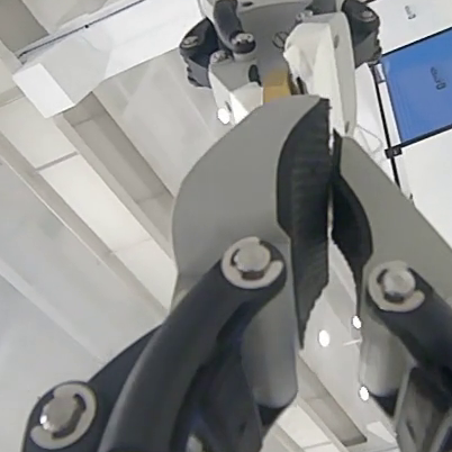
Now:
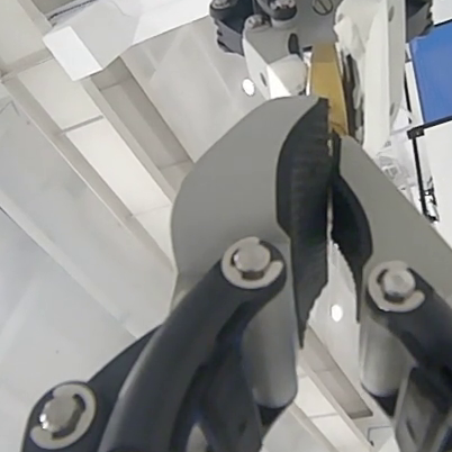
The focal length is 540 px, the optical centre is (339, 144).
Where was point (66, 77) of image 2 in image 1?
[38, 114]
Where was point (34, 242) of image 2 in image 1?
[10, 285]
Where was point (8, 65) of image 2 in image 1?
out of view
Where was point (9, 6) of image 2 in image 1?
out of view
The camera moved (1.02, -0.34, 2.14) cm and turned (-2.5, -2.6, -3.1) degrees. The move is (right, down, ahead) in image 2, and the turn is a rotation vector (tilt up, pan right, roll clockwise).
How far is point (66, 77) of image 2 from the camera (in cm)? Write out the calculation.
Match in image 1: (38, 114)
Lens distortion: too large to triangulate
Estimated depth ≈ 372.4 cm
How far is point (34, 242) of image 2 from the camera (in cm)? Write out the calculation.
Match in image 1: (10, 285)
Lens distortion: too large to triangulate
Estimated depth ≈ 345.0 cm
